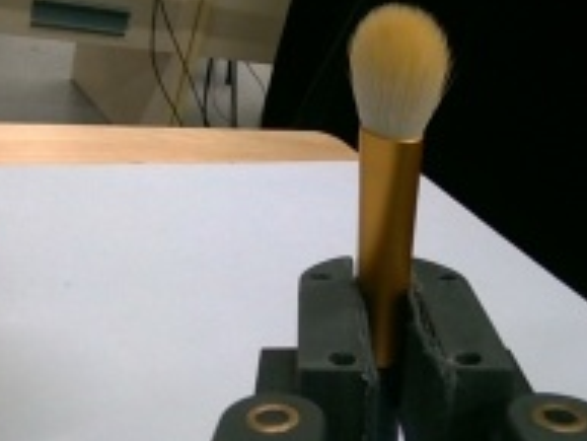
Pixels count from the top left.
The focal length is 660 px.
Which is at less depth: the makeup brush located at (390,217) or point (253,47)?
Pretty sure it's the makeup brush located at (390,217).
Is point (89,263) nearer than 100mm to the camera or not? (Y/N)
N.
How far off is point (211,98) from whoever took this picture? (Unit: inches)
I'd say 75.8in.
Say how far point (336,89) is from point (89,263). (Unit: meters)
It comes to 1.240m.
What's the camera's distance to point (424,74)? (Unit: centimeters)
It's 8.4cm away.
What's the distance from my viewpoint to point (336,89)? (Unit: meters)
Close to 1.526m.
